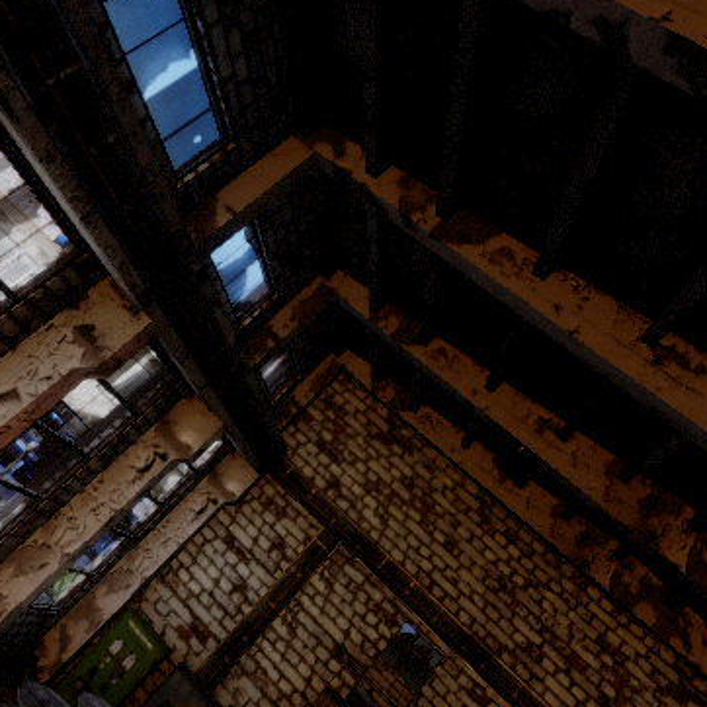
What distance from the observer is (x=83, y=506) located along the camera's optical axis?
12.2m

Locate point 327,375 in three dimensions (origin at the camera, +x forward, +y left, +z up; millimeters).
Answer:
(17711, 670, -573)

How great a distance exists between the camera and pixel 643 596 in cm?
1509

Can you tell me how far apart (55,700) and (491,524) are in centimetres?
993

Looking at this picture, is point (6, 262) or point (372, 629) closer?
point (372, 629)

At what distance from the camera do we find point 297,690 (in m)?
15.1

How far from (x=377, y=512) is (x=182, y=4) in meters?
12.8

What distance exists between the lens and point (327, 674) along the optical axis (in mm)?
15161

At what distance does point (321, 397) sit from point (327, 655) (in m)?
6.34

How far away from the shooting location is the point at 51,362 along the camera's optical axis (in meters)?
8.43

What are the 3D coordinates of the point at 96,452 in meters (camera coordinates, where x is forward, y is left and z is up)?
(11.90, 4.60, -1.74)

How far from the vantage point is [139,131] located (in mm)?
6338

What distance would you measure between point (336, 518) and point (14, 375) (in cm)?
980

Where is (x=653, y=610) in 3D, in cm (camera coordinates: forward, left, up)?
(1496, -718, -606)

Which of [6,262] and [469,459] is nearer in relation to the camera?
[469,459]

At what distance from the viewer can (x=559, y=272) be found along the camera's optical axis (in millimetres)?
8700

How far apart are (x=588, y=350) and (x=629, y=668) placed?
10433 millimetres

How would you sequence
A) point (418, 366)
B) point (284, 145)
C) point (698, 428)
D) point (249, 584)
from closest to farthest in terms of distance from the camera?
point (698, 428), point (284, 145), point (418, 366), point (249, 584)

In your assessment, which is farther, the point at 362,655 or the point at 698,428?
the point at 362,655

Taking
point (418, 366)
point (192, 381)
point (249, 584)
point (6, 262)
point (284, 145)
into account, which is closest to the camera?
point (284, 145)

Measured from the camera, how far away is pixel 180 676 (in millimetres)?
14831

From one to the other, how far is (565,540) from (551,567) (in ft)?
2.55

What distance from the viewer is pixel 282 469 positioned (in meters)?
17.0
